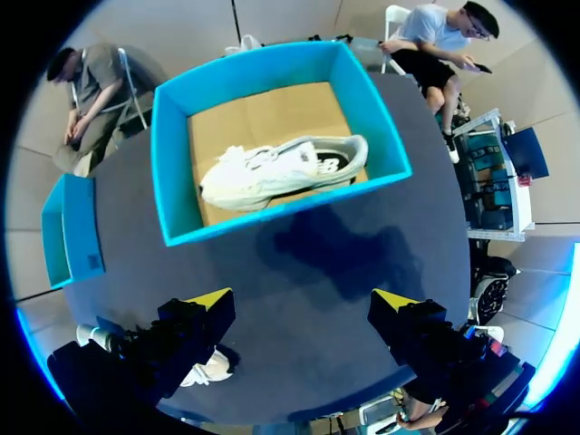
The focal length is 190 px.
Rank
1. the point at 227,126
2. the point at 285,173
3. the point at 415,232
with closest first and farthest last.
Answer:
the point at 285,173
the point at 227,126
the point at 415,232

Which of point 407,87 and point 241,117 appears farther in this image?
point 407,87

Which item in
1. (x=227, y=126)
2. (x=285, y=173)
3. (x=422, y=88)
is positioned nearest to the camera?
(x=285, y=173)

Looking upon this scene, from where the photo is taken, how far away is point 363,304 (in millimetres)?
385

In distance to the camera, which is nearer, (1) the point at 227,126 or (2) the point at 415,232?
(1) the point at 227,126

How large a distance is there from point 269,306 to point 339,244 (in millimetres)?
194

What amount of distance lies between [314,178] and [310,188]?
3.36 inches

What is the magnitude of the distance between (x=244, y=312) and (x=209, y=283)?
9.5 cm

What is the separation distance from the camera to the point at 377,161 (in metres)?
0.323

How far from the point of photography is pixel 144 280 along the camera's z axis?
33.4cm

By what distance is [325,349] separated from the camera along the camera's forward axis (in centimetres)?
37.6

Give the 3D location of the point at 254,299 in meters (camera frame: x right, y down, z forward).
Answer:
(-0.100, 0.158, 0.362)

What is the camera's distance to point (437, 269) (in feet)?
1.335

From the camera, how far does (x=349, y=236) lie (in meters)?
0.382

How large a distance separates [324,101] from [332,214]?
0.264 metres

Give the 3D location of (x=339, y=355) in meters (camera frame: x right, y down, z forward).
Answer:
(0.089, 0.325, 0.379)

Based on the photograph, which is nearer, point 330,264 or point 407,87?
point 330,264

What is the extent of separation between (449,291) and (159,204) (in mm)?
705

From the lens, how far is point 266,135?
0.363m

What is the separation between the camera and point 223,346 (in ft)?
1.159

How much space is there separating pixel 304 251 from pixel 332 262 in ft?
0.203

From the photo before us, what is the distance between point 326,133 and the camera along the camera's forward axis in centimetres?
37.5

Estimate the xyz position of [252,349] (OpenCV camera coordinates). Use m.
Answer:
(-0.116, 0.292, 0.360)
